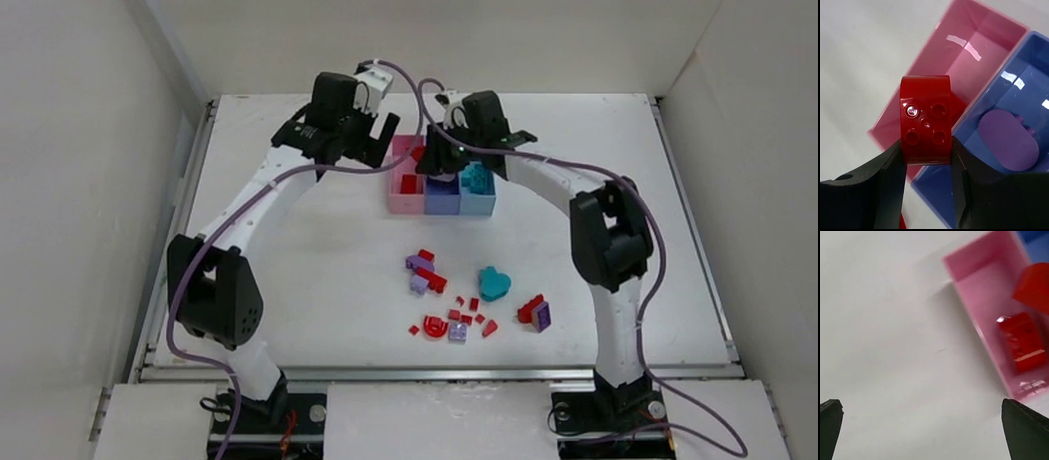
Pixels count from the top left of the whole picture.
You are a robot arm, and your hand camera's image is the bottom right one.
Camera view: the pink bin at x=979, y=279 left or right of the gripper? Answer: right
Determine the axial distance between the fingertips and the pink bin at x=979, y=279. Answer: 22.2 cm
